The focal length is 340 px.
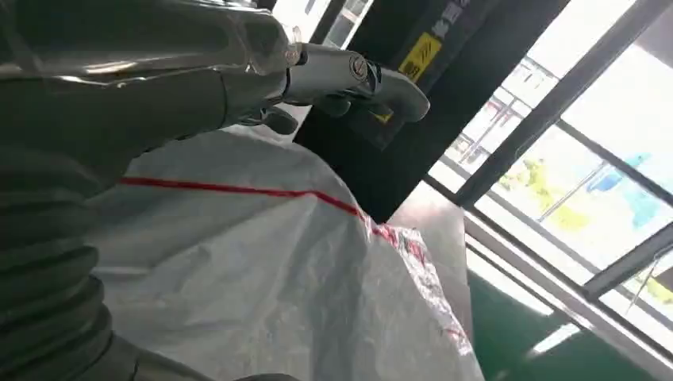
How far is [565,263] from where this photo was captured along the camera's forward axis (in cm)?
246.2

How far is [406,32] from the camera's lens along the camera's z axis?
11.84 inches

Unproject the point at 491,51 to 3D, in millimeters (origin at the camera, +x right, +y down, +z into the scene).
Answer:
(124, -118, 281)

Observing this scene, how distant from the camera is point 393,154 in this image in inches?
13.23

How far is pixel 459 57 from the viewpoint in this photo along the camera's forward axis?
29.1 centimetres

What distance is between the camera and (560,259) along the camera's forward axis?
246.2cm

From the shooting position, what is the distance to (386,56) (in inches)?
12.29

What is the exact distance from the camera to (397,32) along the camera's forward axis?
11.95 inches

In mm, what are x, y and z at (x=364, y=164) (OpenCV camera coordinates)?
(23, -28, 351)

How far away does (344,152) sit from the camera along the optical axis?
1.166ft

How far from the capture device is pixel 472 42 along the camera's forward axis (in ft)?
0.933

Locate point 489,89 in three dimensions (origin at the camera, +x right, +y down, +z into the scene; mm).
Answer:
(126, -88, 290)
